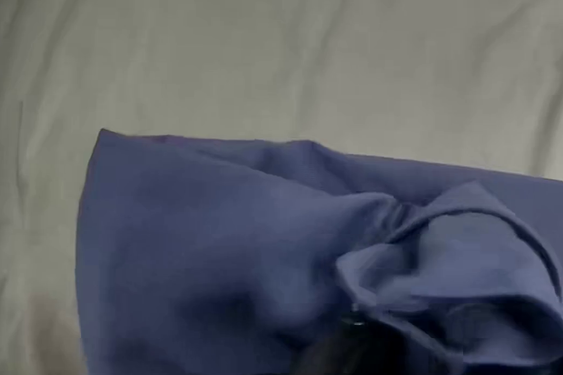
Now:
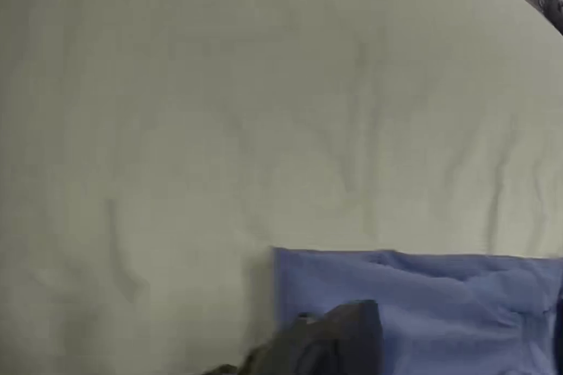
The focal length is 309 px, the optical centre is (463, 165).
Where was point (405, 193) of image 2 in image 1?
[398, 66]
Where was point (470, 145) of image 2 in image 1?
[527, 16]
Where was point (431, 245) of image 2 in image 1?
[432, 150]
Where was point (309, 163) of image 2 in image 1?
[244, 24]
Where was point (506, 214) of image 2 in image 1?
out of view
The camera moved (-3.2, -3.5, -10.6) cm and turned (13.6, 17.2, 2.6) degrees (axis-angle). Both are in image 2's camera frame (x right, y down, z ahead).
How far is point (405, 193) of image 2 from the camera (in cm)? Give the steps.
In image 1: (398, 66)
Lens distortion: small
Corrected for the turn = (398, 66) rotated by (-13.6, -17.2, -2.6) degrees = (294, 142)
Disparity in x = 294 - 405 = -111 px
Pixels from centre = 294 - 463 = -169 px
Depth = (focal length * move right - pixels from centre * move ahead) / disparity = (309 * (-3.2) - (-169) * (-10.6)) / (-111) = (-988.8 - 1791.4) / (-111) = -2780.2 / (-111) = 25.0 cm
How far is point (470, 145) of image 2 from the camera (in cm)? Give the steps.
In image 1: (527, 16)
Lens distortion: too large to triangulate
Depth by eye ≈ 34.0 cm
